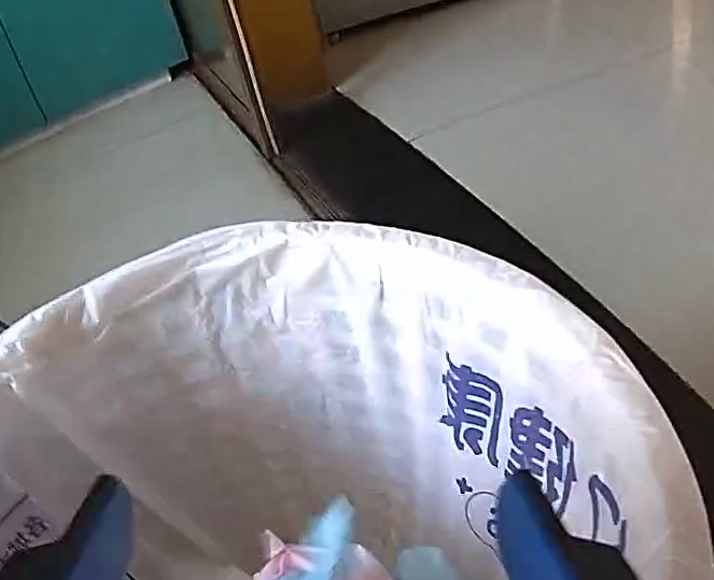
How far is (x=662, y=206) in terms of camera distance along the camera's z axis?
1.01 m

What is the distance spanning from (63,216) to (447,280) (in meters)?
1.24

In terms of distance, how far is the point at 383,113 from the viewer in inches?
53.35

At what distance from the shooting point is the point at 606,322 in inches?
33.06

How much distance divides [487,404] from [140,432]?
0.521ft

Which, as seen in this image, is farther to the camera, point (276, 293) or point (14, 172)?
point (14, 172)

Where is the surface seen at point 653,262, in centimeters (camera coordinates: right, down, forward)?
(44.1, -4.4, 91.9)

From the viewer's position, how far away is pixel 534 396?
0.744 ft

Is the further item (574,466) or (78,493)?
(78,493)

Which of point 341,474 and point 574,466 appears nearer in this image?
point 574,466

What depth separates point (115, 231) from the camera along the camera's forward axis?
3.984ft

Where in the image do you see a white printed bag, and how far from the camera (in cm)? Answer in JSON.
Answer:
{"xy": [287, 307], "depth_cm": 28.5}

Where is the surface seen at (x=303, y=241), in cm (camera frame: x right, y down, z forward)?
(-2.2, -2.0, 26.9)

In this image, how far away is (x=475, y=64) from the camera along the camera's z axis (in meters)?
1.48

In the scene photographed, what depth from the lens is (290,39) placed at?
1.31m

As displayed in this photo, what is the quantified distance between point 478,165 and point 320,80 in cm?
44.8

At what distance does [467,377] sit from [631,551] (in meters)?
0.10

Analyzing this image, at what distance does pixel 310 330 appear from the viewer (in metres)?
0.29
